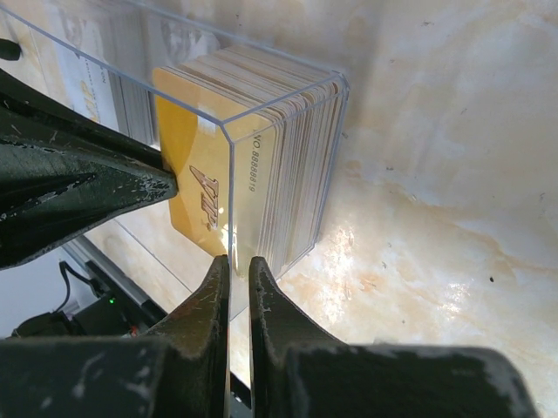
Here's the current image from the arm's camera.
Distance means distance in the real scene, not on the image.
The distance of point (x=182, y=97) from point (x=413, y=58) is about 7.8 centimeters.
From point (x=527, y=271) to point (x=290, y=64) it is 11.1 centimeters.
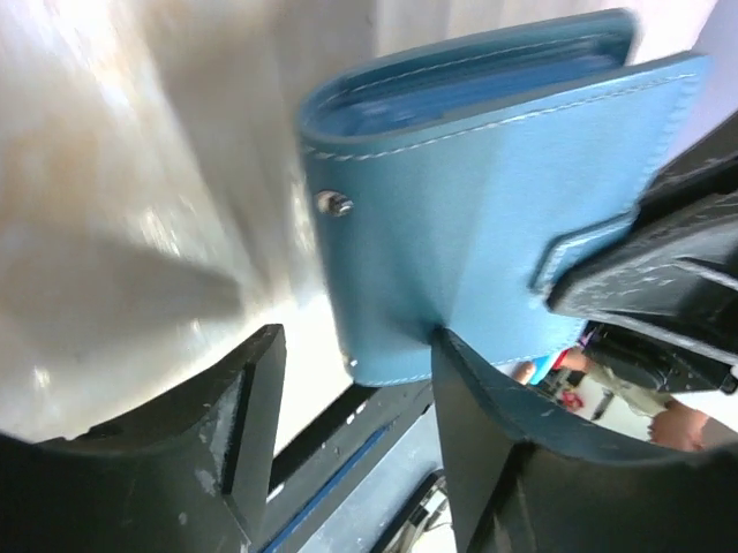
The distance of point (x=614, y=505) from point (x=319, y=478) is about 28.3 centimeters.
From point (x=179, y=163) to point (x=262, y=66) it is 2.7 centimeters.
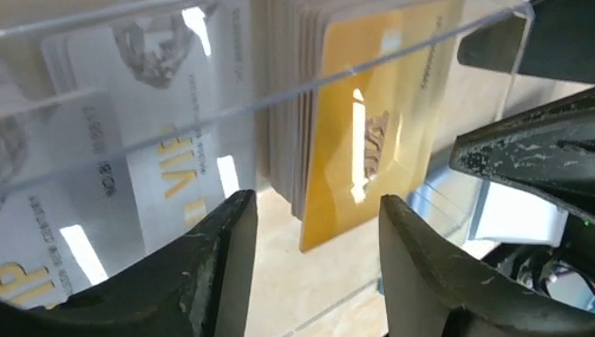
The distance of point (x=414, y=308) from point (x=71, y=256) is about 8.6 centimeters.
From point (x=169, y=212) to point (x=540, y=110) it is 12.6 centimeters.
